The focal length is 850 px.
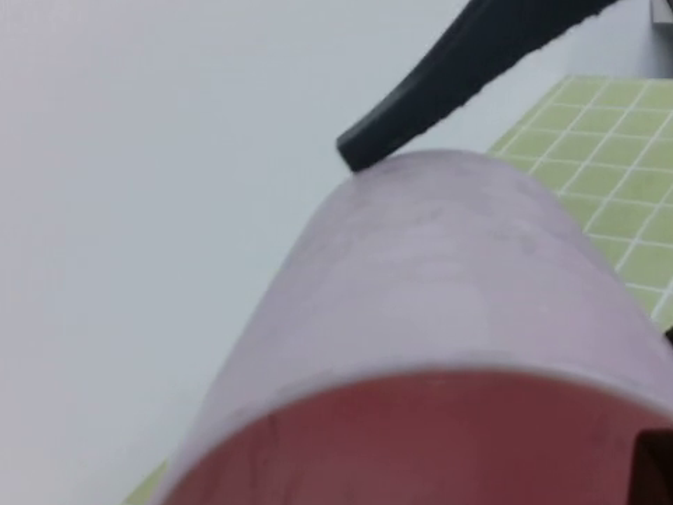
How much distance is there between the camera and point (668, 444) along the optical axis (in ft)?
0.340

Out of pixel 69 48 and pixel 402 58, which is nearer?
pixel 69 48

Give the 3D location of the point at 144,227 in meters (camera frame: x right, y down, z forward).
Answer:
(-0.110, -0.014, 0.494)

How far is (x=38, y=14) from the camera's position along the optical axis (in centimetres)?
42.0

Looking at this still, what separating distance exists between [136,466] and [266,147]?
0.714 ft

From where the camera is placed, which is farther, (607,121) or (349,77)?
(607,121)

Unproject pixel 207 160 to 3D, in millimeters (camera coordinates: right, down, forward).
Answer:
(-78, -56, 521)

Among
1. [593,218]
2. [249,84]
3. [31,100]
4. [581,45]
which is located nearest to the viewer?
[31,100]

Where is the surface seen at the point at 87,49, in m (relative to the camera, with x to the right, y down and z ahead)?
(-0.127, -0.103, 0.444)

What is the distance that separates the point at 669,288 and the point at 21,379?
413mm

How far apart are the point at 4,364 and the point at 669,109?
655mm

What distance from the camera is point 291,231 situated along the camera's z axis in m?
0.594

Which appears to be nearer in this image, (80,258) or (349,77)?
(80,258)

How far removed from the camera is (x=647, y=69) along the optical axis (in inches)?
43.11

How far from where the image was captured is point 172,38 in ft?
1.588

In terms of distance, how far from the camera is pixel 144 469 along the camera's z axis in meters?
0.532

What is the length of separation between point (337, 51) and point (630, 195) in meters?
0.278

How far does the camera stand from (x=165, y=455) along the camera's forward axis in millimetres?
542

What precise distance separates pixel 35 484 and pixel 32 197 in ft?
0.521

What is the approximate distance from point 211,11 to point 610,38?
26.10 inches

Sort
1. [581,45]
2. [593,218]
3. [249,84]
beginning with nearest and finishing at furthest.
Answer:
[249,84], [593,218], [581,45]

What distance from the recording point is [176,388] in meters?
0.539

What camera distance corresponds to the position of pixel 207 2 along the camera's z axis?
49.9cm
